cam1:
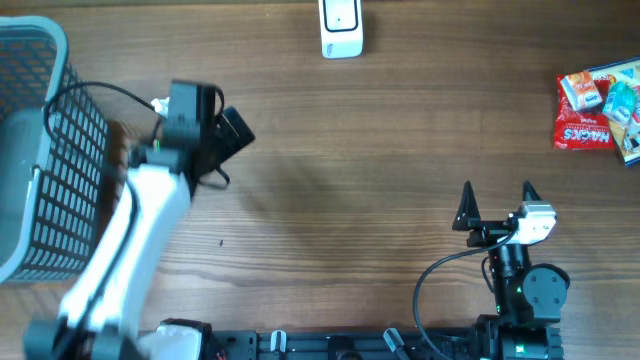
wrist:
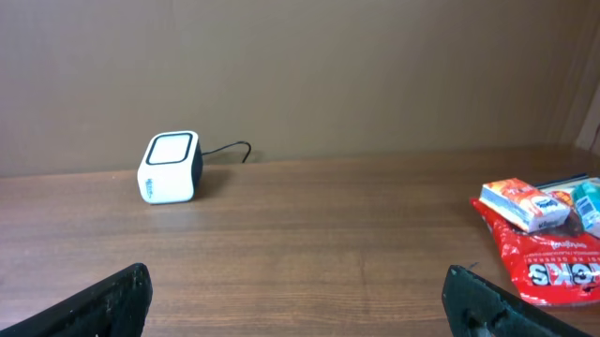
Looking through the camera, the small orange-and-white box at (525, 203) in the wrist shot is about thirty-five centimetres away.
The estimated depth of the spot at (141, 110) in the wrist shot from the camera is sixty-one centimetres.
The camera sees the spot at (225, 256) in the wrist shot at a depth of thirty-eight centimetres.
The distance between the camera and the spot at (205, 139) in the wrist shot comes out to sixty-three centimetres.
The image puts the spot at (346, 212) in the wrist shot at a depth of forty-five centimetres.
